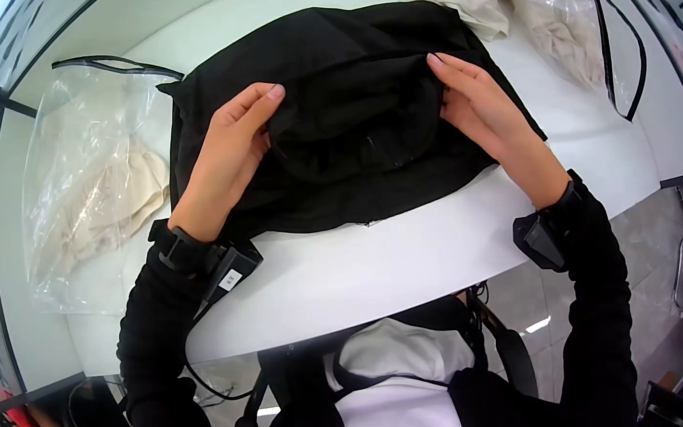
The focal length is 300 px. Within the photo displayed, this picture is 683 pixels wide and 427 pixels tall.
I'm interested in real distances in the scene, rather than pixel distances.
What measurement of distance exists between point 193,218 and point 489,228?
281mm

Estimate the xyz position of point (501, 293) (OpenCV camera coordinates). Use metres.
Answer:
(0.627, 0.292, 0.999)

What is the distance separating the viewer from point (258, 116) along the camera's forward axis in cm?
22.2

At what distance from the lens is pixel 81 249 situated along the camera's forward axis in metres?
0.274

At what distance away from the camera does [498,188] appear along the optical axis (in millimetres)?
282

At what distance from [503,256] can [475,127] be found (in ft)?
0.442

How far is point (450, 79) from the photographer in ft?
0.710

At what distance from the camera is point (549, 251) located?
0.234 metres

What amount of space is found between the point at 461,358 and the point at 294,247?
293mm

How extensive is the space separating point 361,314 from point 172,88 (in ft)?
1.077

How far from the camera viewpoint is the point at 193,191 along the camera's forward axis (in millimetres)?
216

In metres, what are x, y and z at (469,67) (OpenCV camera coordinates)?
(0.115, -0.132, 0.225)

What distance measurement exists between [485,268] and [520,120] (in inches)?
6.00

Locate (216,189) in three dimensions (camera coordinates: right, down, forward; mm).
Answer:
(-99, -20, 221)

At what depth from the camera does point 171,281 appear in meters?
0.227

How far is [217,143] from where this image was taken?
220 mm

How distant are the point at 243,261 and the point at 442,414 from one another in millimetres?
231

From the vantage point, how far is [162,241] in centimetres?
22.1
